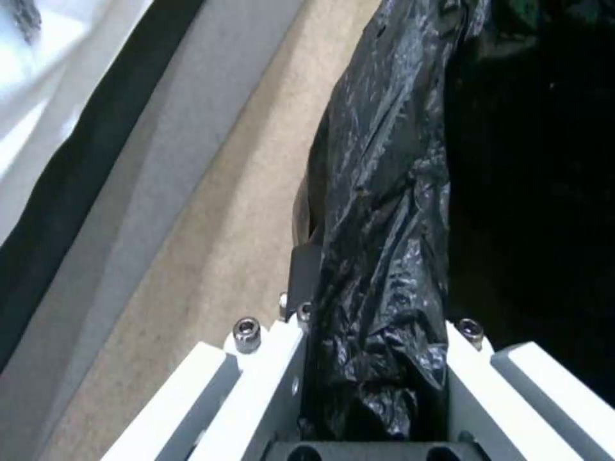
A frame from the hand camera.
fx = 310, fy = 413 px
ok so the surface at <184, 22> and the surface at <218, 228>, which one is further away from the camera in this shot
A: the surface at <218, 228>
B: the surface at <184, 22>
A: the surface at <218, 228>
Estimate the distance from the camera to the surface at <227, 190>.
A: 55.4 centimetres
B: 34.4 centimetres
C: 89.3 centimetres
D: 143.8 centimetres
A: 55.4 centimetres
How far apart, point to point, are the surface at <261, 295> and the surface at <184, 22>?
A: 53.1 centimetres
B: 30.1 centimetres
B: 30.1 centimetres
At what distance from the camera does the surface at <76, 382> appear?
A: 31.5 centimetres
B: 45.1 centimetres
B: 45.1 centimetres
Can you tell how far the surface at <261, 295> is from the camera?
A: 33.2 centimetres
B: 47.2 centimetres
B: 47.2 centimetres
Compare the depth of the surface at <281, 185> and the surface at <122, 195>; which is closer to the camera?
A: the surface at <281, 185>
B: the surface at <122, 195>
B: the surface at <122, 195>
